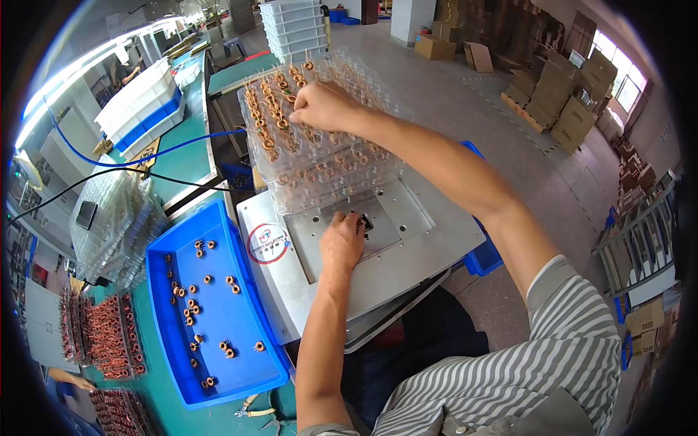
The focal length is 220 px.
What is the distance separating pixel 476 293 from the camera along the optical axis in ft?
3.57

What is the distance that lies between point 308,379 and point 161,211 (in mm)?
618

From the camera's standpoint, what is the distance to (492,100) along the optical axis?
6.133ft

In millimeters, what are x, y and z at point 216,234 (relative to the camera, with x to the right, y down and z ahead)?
(-340, 15, 507)

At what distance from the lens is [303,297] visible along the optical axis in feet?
1.35

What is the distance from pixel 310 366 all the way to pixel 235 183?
1.50m

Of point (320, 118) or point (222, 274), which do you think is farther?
point (222, 274)

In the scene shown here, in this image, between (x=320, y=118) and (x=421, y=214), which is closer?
(x=320, y=118)

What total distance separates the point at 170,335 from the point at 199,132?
76.2cm

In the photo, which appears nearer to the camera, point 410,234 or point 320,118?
point 320,118

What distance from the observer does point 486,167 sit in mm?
230

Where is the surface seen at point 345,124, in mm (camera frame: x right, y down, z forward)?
(-3, -133, 265)

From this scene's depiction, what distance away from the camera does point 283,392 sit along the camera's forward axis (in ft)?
1.17

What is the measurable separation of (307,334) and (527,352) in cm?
32.8

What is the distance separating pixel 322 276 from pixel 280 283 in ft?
0.32

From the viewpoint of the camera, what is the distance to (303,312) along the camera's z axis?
1.308ft

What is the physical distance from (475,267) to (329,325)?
0.41m

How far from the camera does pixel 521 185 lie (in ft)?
4.24

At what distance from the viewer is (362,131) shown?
0.868 ft

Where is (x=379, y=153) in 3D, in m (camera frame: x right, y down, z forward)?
(0.064, -0.149, 0.426)

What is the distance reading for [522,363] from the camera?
153mm
